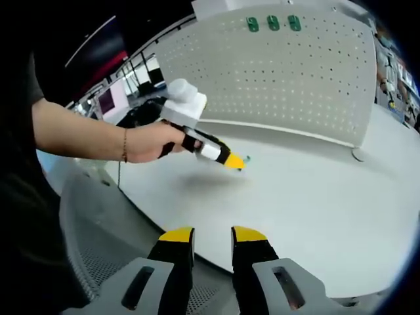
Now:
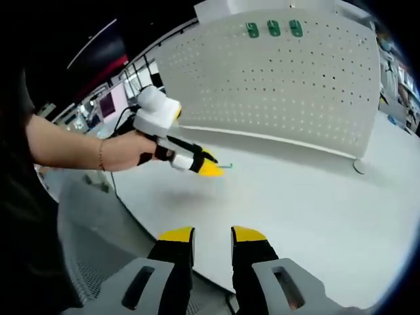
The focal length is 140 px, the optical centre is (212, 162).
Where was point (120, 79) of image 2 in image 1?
[117, 76]
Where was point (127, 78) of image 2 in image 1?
[124, 75]
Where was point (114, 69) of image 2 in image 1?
[114, 65]
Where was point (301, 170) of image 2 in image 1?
[302, 158]
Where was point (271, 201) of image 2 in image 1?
[275, 187]
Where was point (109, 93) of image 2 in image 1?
[108, 89]
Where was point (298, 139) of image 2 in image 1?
[298, 128]
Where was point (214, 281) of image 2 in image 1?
[222, 267]
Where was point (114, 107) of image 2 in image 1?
[113, 103]
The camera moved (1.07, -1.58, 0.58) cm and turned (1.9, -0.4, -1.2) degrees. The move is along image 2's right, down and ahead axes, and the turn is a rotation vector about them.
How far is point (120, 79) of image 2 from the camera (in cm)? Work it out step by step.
Same point in image 1: (117, 76)
Lens distortion: too large to triangulate
Depth by eye ≈ 439.9 cm
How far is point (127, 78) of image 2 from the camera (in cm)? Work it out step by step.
Same point in image 1: (124, 75)
Lens distortion: too large to triangulate
Depth by eye ≈ 424.4 cm
